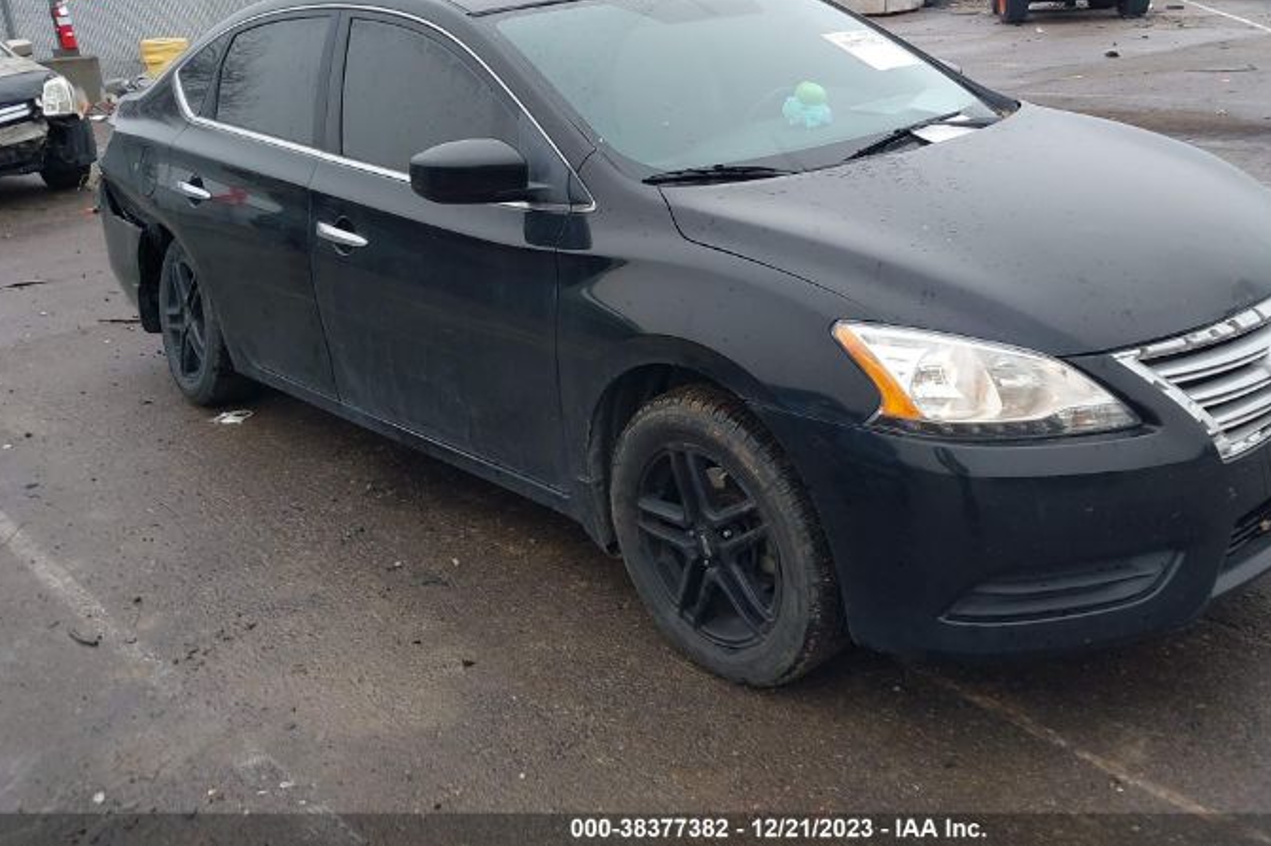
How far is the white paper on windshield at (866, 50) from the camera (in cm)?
421.9
